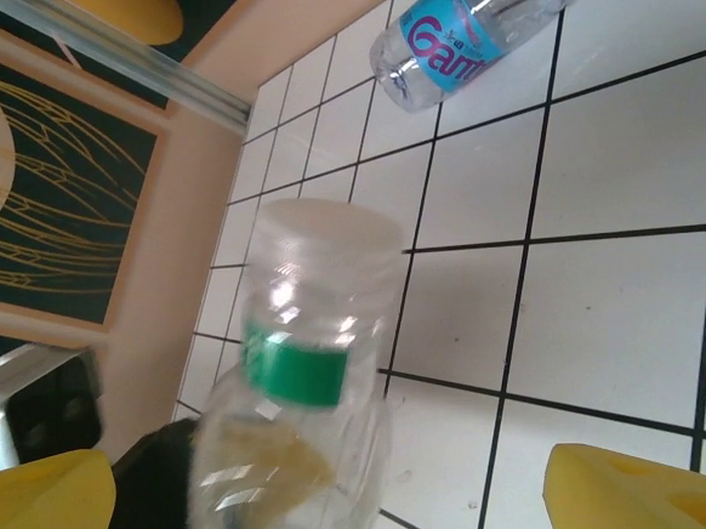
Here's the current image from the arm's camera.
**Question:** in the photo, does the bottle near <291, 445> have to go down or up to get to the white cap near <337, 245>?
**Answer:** Up.

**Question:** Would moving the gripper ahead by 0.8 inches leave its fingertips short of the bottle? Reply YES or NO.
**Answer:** YES.

